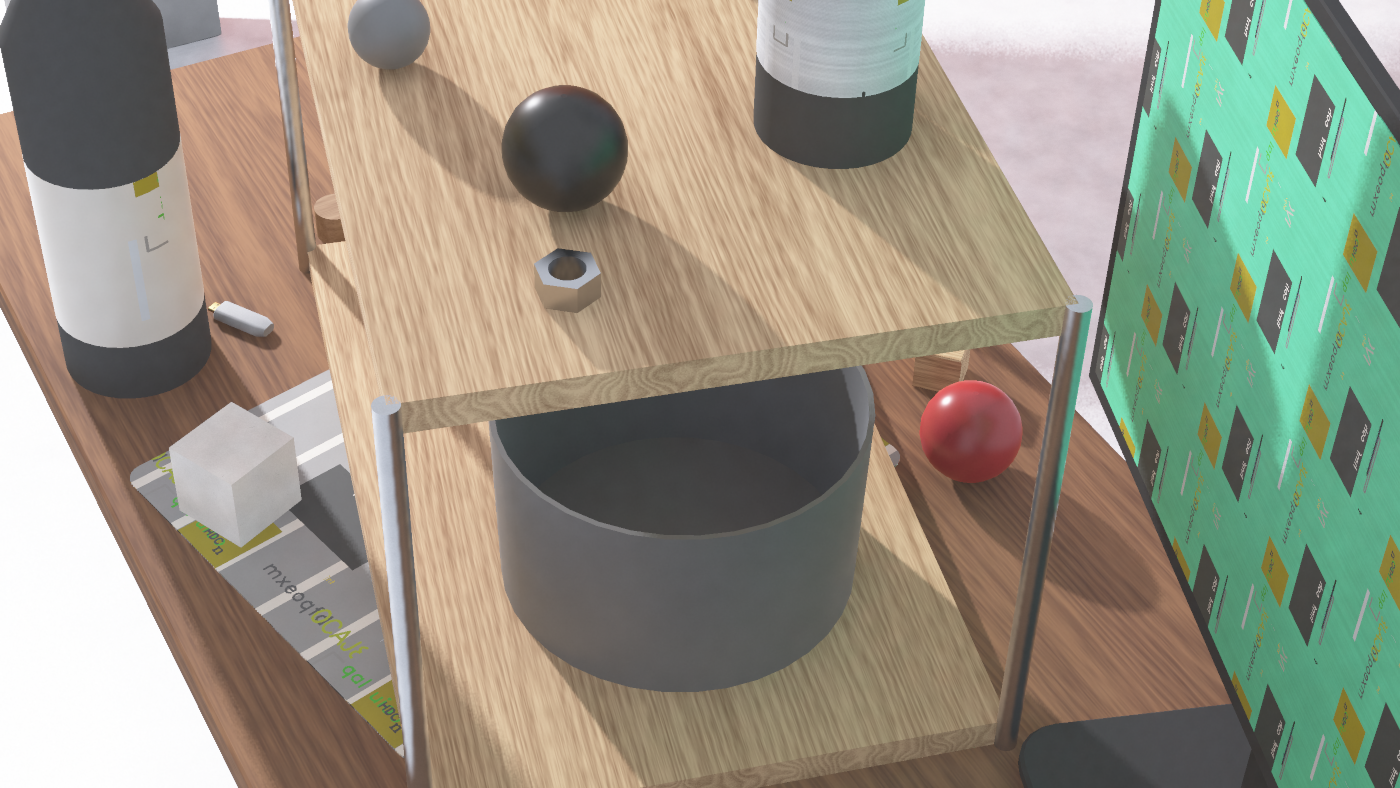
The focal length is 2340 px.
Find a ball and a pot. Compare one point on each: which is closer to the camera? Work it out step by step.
Ball: at (389, 31), depth ≈ 111.4 cm
Pot: at (686, 486), depth ≈ 132.2 cm
Compare the depths: 111.4 < 132.2
Answer: ball
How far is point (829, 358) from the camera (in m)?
1.004
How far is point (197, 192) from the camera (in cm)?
155.2
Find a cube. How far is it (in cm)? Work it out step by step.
Location: (235, 474)
Opposite edges: (185, 513), (286, 433)
Span in pixels = √((286 − 185)² + (513 − 433)²) = 129 px
Physical span ≈ 7.6 cm
Depth = focal length × physical span / span in pixels = 2340 × 7.6 / 129 = 137.9 cm
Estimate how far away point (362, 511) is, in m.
1.306
